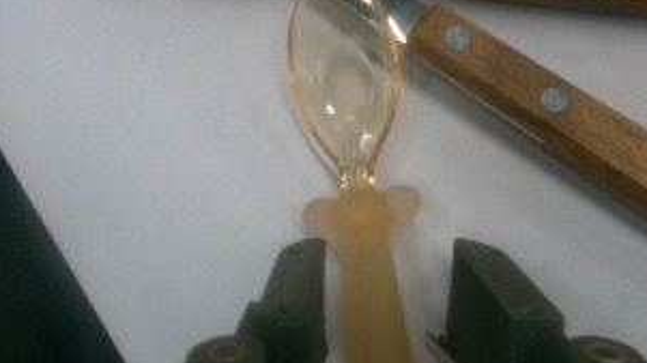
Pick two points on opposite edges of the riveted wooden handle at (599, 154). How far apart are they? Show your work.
Physical size ~ 1.5 cm
Edge pixels: (586, 177), (623, 116)
Size in the image = sqrt((623 - 586)**2 + (177 - 116)**2) = 71 px
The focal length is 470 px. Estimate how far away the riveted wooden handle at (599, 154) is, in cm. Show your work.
Depth = focal length * physical size / size in the image = 470 * 1.5 / 71 = 9.9 cm
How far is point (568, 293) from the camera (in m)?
0.111
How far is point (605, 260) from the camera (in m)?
0.111
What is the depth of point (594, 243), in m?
0.112
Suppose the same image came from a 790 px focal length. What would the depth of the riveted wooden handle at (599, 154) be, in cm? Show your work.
Depth = focal length * physical size / size in the image = 790 * 1.5 / 71 = 16.7 cm
